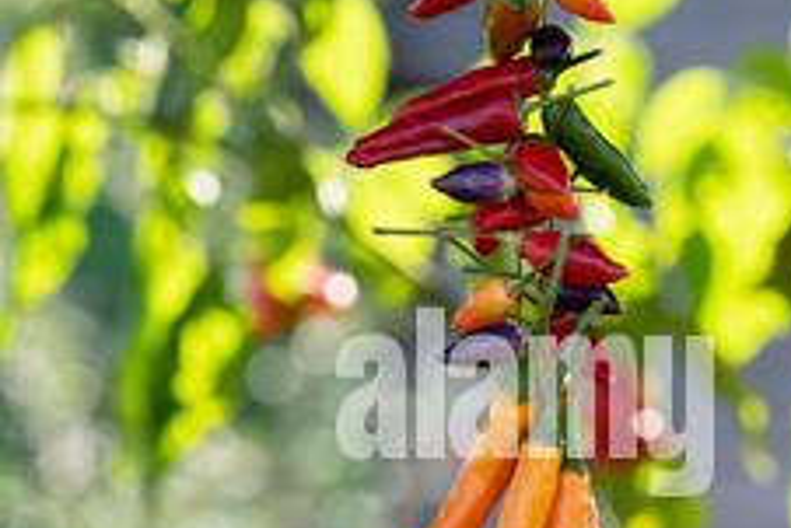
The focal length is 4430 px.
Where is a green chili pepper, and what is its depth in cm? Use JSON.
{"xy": [593, 152], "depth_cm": 105.5}
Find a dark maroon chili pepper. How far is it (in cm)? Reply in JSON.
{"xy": [442, 134], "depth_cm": 107.6}
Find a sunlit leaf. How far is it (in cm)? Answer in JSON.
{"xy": [348, 61], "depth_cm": 170.1}
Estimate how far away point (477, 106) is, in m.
1.072
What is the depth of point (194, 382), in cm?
167.1
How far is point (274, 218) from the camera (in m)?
1.666
